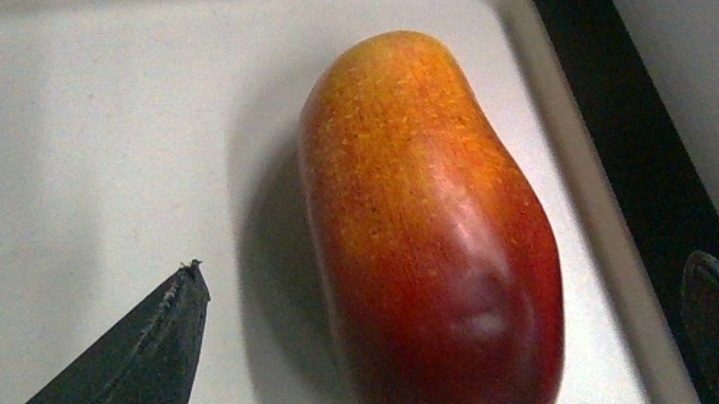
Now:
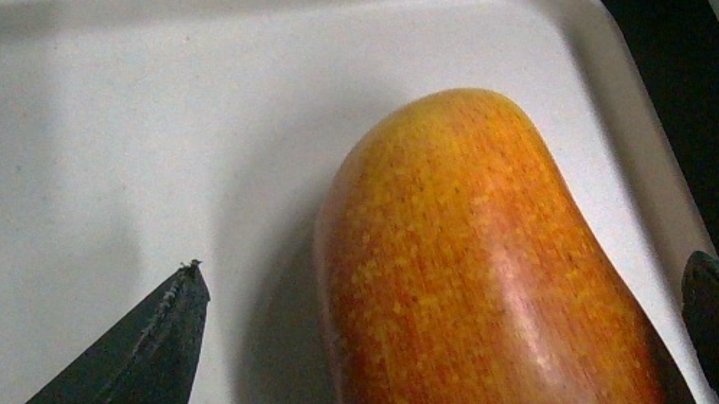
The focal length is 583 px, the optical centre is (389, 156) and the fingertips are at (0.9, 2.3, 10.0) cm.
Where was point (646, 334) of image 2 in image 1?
[512, 172]
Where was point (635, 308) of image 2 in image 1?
[508, 158]
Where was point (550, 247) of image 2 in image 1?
[446, 110]
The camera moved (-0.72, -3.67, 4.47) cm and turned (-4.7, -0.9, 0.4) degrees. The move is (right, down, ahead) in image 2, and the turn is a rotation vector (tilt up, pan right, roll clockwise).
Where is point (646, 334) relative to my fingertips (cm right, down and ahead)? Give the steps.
Match in image 1: (512, 172)
Lens distortion: small
Without the rotation = (512, 172) rotated by (4.7, 0.9, -0.4) degrees = (522, 123)
Disparity in y = 123 - 334 = -211 px
Pixels from centre = 123 - 156 = -33 px
Depth = (focal length * move down - pixels from centre * move ahead) / disparity = (583 * (-3.67) - (-33) * 4.47) / (-211) = (-2139.61 - (-147.51)) / (-211) = -1992.1 / (-211) = 9.4 cm
Right of the camera = (x - centre x) * depth / focal length = (646 - 389) * 9.4 / 583 = 4.1 cm
Down from the camera = (y - centre y) * depth / focal length = (334 - 156) * 9.4 / 583 = 2.9 cm
Offset = (right, down, depth) - fingertips = (4.1, 2.9, 9.4) - (0.9, 2.3, 10.0) = (3.2, 0.6, -0.6) cm
Between the fingers? maybe
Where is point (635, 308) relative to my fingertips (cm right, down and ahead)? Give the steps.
Match in image 1: (508, 158)
Lens distortion: small
Without the rotation = (508, 158) rotated by (4.7, 0.9, -0.4) degrees = (518, 109)
Disparity in y = 109 - 308 = -199 px
Pixels from centre = 109 - 156 = -47 px
Depth = (focal length * move down - pixels from centre * move ahead) / disparity = (583 * (-3.67) - (-47) * 4.47) / (-199) = (-2139.61 - (-210.09)) / (-199) = -1929.52 / (-199) = 9.7 cm
Right of the camera = (x - centre x) * depth / focal length = (635 - 389) * 9.7 / 583 = 4.1 cm
Down from the camera = (y - centre y) * depth / focal length = (308 - 156) * 9.7 / 583 = 2.5 cm
Offset = (right, down, depth) - fingertips = (4.1, 2.5, 9.7) - (0.9, 2.3, 10.0) = (3.2, 0.2, -0.3) cm
Between the fingers? maybe
